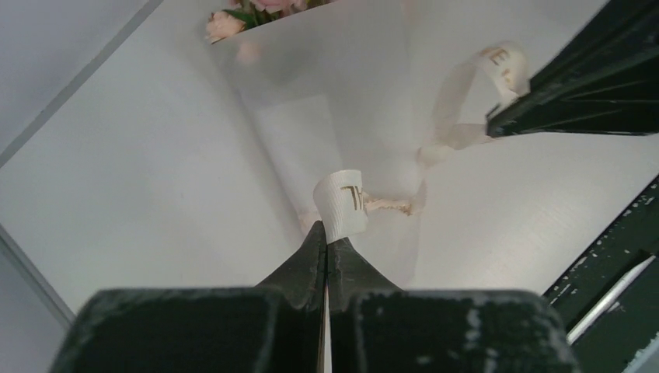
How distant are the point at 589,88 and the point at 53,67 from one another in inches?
25.44

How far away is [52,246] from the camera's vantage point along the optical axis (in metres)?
0.51

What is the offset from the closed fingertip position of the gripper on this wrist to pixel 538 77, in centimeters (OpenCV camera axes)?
(10.8, -7.4, 2.1)

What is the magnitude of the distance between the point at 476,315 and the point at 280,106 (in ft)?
1.42

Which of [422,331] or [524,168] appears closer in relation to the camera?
[422,331]

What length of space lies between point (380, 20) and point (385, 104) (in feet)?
0.34

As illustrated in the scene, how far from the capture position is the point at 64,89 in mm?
525

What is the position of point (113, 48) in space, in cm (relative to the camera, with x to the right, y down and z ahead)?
(-35.0, -22.3, 53.0)

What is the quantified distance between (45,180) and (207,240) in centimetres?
28.6

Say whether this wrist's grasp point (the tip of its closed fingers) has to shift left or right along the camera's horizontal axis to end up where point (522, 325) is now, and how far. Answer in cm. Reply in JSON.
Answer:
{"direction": "right", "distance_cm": 2.0}

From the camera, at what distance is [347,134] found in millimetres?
434

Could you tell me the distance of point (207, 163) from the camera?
0.50 m

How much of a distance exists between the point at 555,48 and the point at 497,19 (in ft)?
0.29

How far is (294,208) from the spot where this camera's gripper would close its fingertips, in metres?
0.33

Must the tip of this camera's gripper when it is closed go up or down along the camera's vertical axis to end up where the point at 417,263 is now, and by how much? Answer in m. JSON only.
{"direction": "down", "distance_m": 0.085}

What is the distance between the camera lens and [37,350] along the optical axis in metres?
0.46

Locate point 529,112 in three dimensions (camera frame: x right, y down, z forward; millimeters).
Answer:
(105, -40, 175)

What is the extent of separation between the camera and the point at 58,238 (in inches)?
19.98

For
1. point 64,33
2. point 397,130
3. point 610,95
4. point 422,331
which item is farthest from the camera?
point 64,33

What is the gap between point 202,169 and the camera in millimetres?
496

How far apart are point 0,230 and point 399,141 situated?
62.6 cm

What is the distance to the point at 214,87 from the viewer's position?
507 mm

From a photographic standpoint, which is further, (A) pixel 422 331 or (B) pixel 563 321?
(B) pixel 563 321

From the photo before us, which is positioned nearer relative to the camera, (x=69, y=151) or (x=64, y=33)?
(x=64, y=33)

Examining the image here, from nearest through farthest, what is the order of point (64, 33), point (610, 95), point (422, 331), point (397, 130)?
point (422, 331) < point (610, 95) < point (397, 130) < point (64, 33)

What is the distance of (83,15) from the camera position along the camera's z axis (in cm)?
47.2

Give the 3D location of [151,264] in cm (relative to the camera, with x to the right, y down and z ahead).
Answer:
(-26.5, 11.3, 48.8)
